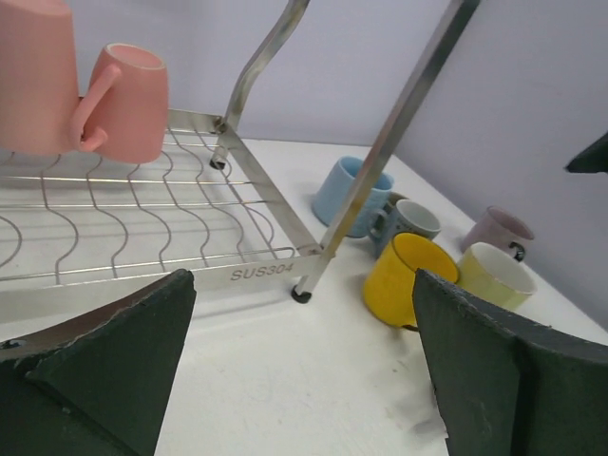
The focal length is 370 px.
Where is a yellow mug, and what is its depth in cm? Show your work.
Location: (410, 252)
Opposite edges: (375, 315), (437, 245)
Apparent size = √((437 − 375)² + (315 − 245)²) = 94 px
Physical size ≈ 11.7 cm
Distance = focal length × physical size ÷ apparent size = 370 × 11.7 ÷ 94 = 46.1 cm
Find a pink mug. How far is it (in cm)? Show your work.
Location: (119, 121)
Opposite edges: (110, 159), (138, 47)
Apparent size = √((138 − 110)² + (159 − 47)²) = 115 px
Physical size ≈ 12.0 cm
Distance = focal length × physical size ÷ apparent size = 370 × 12.0 ÷ 115 = 38.6 cm
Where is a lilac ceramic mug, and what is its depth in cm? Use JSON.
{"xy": [499, 228], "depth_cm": 60.8}
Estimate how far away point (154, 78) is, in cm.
36.9
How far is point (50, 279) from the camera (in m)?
0.32
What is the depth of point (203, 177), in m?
0.53
